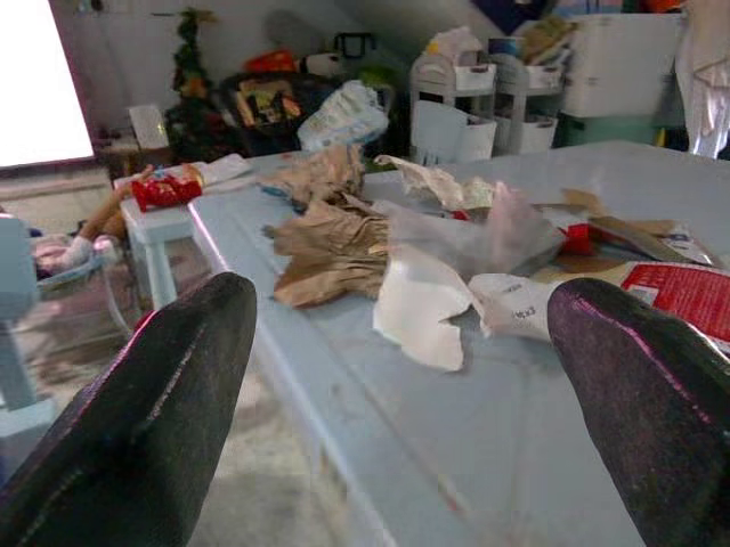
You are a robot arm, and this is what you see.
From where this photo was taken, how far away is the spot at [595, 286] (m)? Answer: 0.091 m
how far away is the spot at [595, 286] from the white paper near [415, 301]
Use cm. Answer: 21.1 cm
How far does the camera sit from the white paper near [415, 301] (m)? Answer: 0.301 m
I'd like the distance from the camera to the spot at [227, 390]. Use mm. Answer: 86 mm
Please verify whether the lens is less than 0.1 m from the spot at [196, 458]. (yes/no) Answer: yes
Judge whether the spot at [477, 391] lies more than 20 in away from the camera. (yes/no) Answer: no
